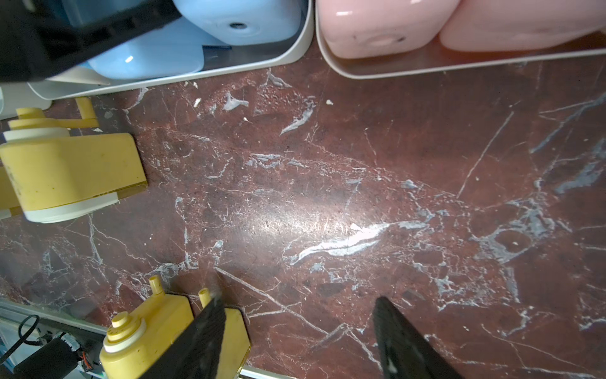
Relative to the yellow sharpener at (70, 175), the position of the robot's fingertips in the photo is lower.
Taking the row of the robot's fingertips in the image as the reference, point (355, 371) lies below it.
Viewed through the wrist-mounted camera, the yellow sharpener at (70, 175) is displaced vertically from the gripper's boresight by 1.5 centimeters up.
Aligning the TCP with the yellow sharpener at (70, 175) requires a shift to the left.
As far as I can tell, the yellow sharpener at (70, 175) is 17.9 centimeters from the camera.
